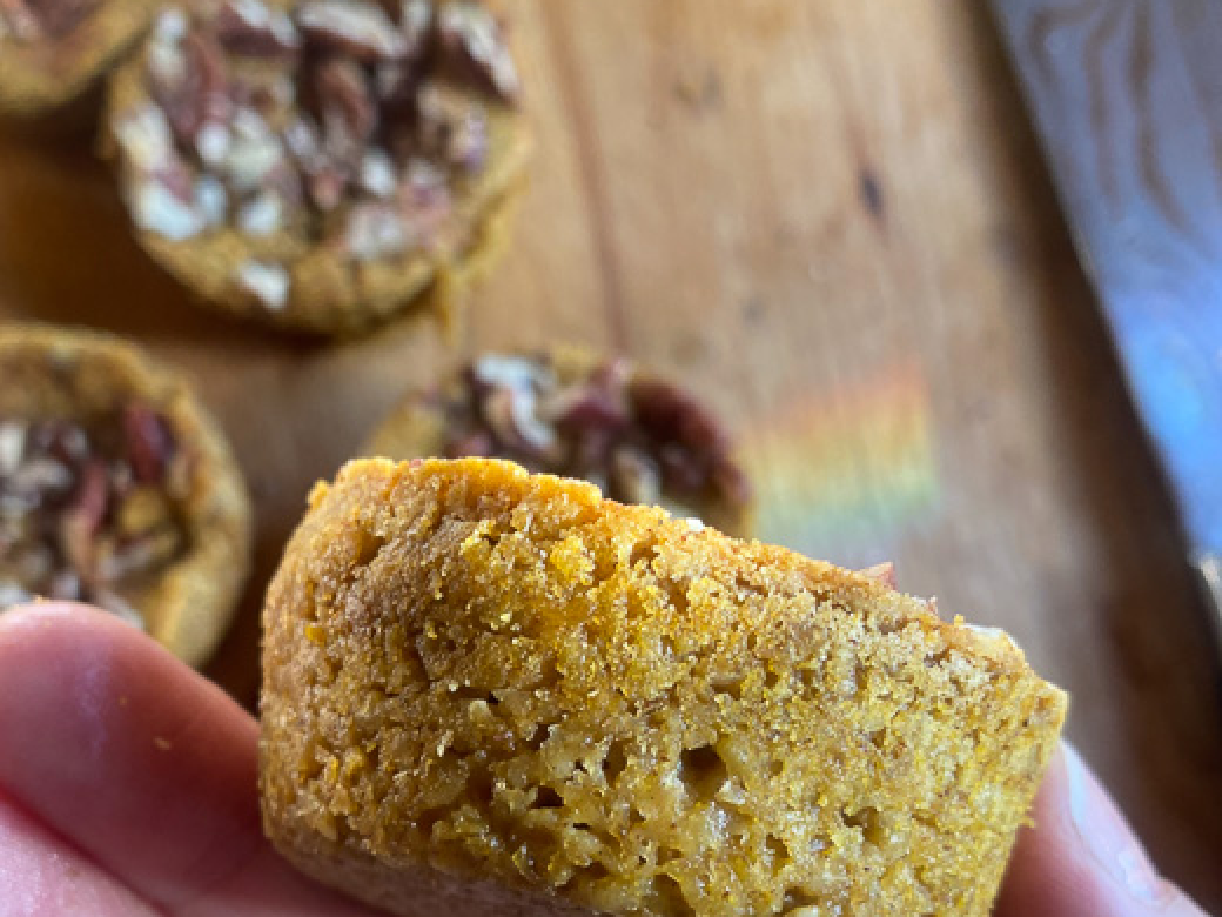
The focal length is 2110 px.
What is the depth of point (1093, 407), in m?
0.30
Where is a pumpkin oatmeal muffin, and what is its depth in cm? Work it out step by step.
Location: (642, 741)
Endpoints: (269, 636), (1009, 847)
Span in the image = sqrt((1009 - 269)**2 + (847 - 636)**2) = 769 px
True span ~ 6.2 cm
Distance from the camera = focal length * true span / span in the image = 2110 * 6.2 / 769 = 17.0 cm
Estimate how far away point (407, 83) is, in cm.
29.8
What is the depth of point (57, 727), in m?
0.21
